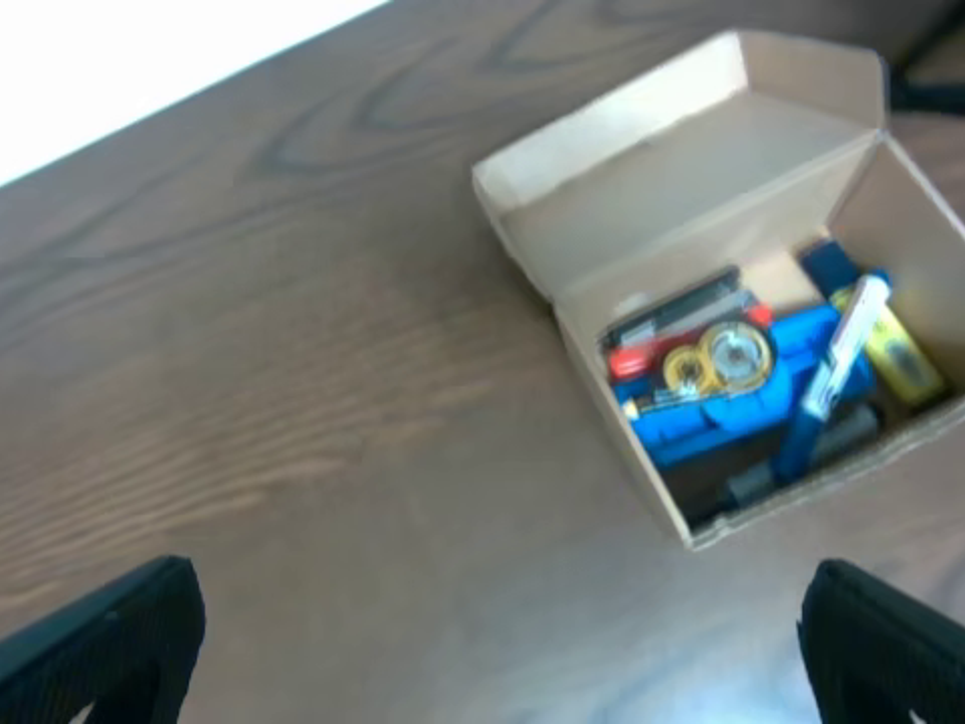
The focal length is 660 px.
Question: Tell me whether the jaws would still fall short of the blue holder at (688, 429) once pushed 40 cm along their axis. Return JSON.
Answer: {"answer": false}

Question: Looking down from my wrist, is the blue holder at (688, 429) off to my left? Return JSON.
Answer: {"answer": false}

